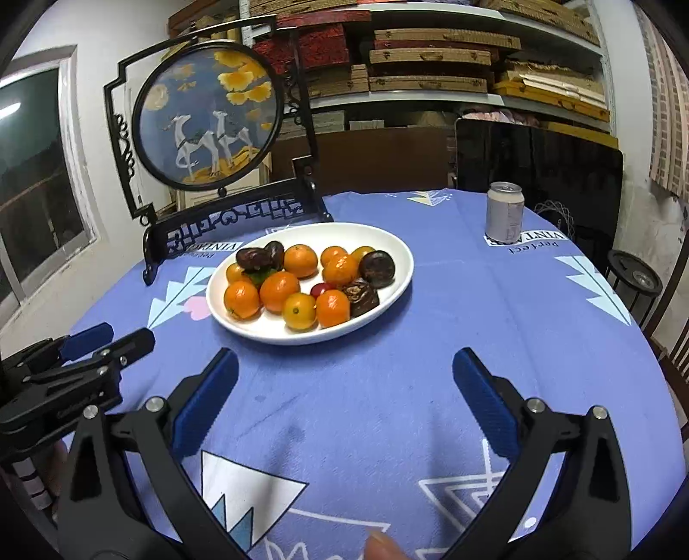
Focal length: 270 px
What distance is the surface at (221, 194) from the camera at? 455 millimeters
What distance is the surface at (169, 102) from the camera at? 332 millimeters
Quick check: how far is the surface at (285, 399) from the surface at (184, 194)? 1494 millimeters
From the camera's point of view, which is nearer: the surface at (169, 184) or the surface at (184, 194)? the surface at (169, 184)
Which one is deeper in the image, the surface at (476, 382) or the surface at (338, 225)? the surface at (338, 225)
